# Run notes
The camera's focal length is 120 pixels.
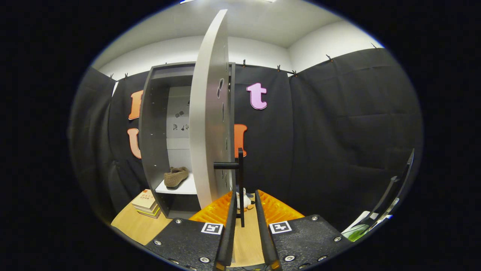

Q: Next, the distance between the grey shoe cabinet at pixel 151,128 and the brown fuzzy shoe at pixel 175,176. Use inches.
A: 10.7 in
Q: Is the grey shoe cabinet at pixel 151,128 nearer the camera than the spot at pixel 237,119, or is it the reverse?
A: The grey shoe cabinet at pixel 151,128
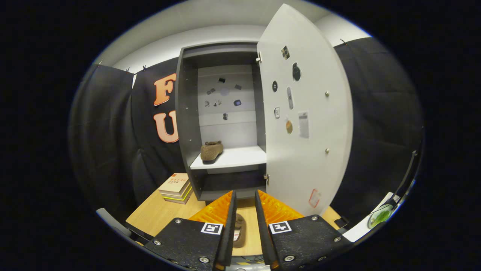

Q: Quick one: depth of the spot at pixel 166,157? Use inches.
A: 35.1 in
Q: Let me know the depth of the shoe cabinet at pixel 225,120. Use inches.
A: 28.6 in
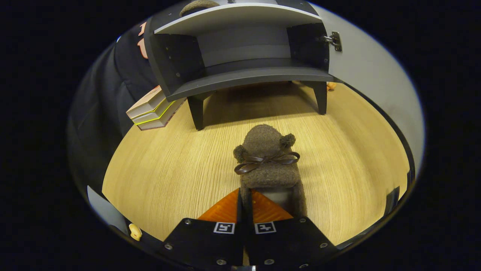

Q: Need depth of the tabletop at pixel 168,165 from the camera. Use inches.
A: 8.8 in
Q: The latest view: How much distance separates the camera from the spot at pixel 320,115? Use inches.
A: 10.2 in
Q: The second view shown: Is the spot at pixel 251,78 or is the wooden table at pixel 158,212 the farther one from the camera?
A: The spot at pixel 251,78
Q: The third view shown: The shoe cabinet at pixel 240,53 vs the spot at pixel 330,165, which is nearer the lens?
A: The spot at pixel 330,165
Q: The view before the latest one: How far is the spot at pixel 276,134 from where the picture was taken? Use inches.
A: 14.5 in
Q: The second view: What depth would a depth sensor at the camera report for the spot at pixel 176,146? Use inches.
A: 34.6 in
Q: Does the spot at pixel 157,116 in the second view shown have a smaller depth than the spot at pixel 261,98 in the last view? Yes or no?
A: No
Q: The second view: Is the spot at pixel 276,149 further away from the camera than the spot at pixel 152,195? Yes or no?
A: No
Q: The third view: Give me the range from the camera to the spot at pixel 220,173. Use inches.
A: 7.5 in
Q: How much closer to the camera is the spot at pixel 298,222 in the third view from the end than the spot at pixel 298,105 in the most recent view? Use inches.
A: 9.3 in
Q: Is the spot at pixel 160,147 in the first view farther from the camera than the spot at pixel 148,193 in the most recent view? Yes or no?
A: Yes
